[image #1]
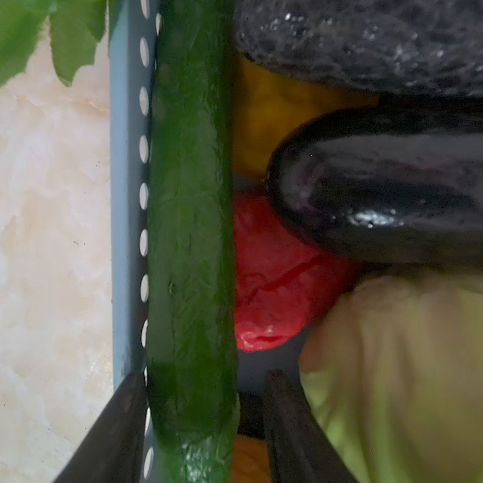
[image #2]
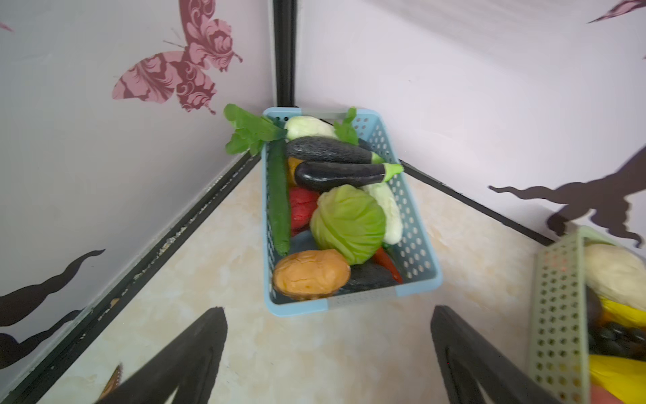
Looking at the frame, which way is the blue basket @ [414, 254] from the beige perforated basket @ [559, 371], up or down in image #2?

up

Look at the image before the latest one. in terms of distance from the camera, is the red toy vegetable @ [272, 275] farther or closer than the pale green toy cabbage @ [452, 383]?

farther

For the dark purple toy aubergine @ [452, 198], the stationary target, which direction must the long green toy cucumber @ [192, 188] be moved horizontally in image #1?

right

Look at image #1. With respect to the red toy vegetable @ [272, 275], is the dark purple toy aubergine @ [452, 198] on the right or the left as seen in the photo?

right

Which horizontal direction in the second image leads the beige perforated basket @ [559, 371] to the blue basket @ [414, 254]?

left

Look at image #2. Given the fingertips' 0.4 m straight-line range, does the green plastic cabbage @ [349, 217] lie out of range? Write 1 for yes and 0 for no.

0

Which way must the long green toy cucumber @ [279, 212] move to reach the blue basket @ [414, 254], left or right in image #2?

right

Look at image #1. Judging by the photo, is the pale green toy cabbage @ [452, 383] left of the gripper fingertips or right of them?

right

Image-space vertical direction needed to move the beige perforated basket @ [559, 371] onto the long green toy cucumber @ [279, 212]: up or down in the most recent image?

up

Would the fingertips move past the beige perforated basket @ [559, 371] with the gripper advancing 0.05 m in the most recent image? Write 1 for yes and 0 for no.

0

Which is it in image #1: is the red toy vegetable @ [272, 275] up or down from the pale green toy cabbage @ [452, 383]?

up

